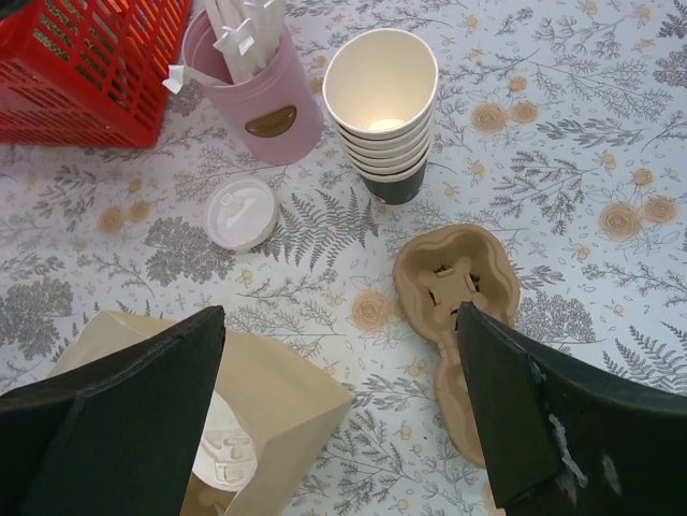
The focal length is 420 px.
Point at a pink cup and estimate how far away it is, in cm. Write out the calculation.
Pixel: (273, 112)
Edge pixels: (217, 109), (297, 53)
Size in the image = √((297 − 217)² + (109 − 53)²) = 98 px
Actual size ≈ 9.6 cm
Distance from the camera = focal length × actual size / size in the image = 420 × 9.6 / 98 = 41.1 cm
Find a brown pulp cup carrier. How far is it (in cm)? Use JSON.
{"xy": [452, 266], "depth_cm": 43.3}
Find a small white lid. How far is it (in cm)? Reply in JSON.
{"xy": [242, 209], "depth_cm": 51.2}
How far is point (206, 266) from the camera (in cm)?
51.4
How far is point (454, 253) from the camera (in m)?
0.420
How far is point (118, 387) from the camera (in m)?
0.081
